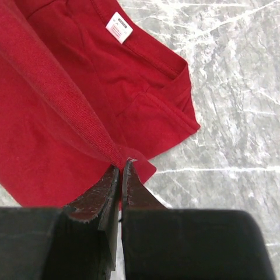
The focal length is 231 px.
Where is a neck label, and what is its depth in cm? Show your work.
Pixel: (119, 27)
Edges: (110, 18), (128, 37)
Apparent size = √((128 − 110)² + (37 − 18)²) = 26 px
Physical size ≈ 2.8 cm
Depth = focal length × physical size ÷ apparent size = 231 × 2.8 ÷ 26 = 24.9 cm
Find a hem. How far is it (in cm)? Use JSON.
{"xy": [56, 99], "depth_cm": 12.9}
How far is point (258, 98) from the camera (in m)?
0.29
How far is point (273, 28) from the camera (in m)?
0.28
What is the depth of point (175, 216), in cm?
3.3
